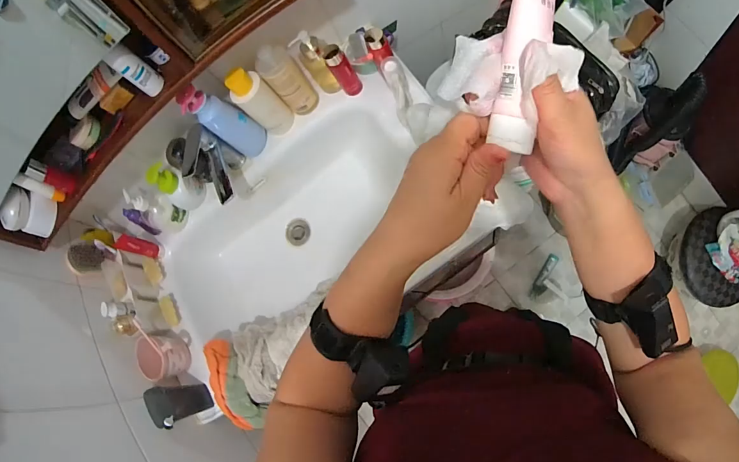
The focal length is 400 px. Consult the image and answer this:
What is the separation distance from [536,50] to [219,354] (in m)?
0.784

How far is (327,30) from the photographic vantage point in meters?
0.738

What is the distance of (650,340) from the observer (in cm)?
24.4

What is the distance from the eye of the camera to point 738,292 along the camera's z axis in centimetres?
81.3

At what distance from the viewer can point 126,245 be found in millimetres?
778

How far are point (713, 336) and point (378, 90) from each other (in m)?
1.445

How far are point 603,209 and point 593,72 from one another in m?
0.466

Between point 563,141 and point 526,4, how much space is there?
98 mm

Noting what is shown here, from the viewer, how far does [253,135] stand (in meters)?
0.776

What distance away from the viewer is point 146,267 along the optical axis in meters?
0.825

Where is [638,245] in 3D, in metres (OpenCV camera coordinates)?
(0.209, 0.017, 0.259)

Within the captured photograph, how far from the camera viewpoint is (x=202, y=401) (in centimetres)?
74.4

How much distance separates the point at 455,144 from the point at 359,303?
0.138 metres

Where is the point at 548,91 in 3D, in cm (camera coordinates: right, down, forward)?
(11.2, -8.9, 22.1)

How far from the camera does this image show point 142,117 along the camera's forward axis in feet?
1.768

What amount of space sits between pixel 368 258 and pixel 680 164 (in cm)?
120.9

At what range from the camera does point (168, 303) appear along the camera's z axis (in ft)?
2.615

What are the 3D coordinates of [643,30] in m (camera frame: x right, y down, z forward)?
(0.675, -0.504, 0.725)
